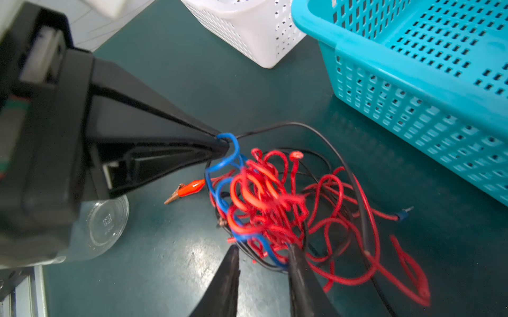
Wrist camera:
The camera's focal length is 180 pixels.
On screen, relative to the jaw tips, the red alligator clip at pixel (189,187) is higher.
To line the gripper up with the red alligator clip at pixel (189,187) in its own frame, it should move 87 mm left and 45 mm down.
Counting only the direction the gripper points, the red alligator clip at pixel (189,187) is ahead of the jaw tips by 115 mm.
